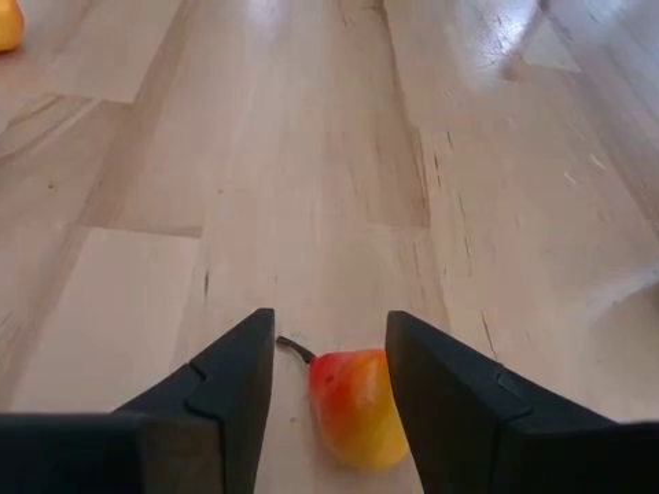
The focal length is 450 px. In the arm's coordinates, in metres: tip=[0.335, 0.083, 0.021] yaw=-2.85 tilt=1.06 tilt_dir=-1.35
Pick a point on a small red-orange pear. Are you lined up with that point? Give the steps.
Small red-orange pear: pixel (357, 404)
Going straight down, the gripper lands at: (326, 362)
Gap right in the picture ≈ 0.006 m
Gap up in the picture ≈ -0.013 m
Picture right, in the arm's axes = (cos(yaw), sin(yaw)) = (cos(-2.85), sin(-2.85)) = (-0.958, -0.287)
Picture up, in the arm's axes = (-sin(yaw), cos(yaw)) = (0.287, -0.958)
Move = gap right * picture right + gap up * picture up = 0.006 * (-0.958, -0.287) + (-0.013) * (0.287, -0.958) = (-0.009, 0.011) m
Goal = tip + move = (0.335, 0.083) + (-0.009, 0.011) = (0.326, 0.094) m
Distance to move = sqrt((-0.009)^2 + 0.011^2) = 0.014 m
Lined up (within 0.02 m)? 0.014 < 0.02, so yes
